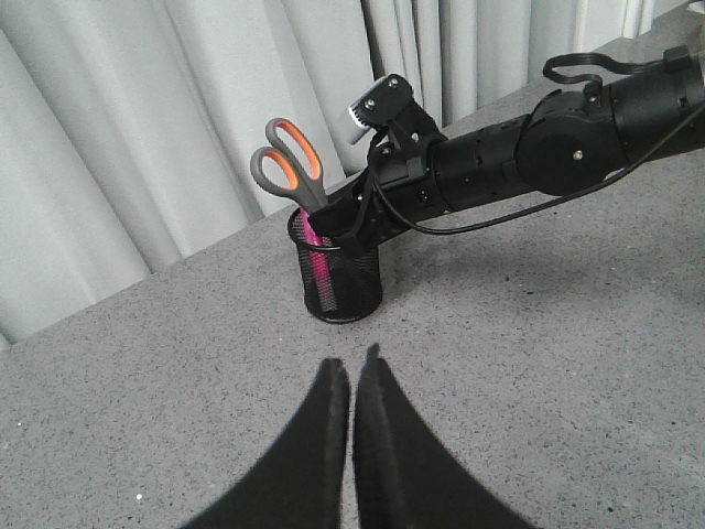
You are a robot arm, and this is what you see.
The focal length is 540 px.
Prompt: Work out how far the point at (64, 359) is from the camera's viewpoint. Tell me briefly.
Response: It's about 54.9 centimetres away.

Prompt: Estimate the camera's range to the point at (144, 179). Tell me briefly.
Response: Roughly 58.9 centimetres.

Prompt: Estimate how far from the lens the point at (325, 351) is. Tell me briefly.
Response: It's roughly 50.7 centimetres from the lens.

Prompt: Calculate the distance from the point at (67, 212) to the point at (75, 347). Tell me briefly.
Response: Best guess: 13.9 centimetres.

